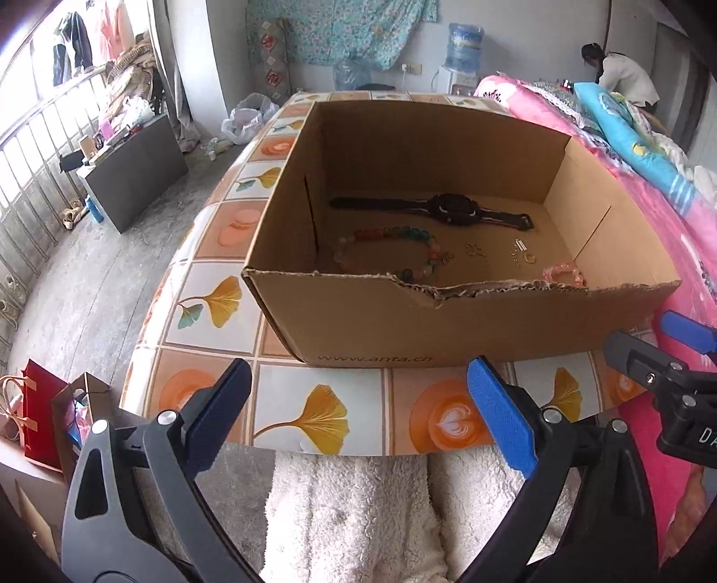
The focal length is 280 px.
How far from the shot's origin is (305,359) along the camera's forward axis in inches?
7.21

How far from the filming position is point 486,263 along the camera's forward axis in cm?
24.9

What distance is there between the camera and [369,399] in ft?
0.594

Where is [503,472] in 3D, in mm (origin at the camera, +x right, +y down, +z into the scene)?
(119, 155, 166)

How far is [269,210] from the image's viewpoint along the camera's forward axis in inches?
5.00

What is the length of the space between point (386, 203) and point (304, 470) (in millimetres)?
270

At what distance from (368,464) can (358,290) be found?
14.0cm

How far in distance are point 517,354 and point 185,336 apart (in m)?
0.270

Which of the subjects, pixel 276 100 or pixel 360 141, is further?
pixel 276 100

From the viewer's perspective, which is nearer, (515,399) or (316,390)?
(515,399)

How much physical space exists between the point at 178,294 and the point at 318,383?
0.545 feet

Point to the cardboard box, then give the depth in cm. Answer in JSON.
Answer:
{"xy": [448, 323], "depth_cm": 12.7}

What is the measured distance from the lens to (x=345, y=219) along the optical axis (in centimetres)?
28.4

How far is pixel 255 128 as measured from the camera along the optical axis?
4.406ft

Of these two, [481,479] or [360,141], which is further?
[360,141]

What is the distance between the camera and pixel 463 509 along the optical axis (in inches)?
6.87

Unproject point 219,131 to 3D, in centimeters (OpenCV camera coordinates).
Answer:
(-93.6, -102.1, 145.1)

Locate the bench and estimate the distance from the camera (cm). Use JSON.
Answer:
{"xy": [323, 416], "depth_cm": 17.4}

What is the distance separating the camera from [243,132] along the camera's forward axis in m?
1.318
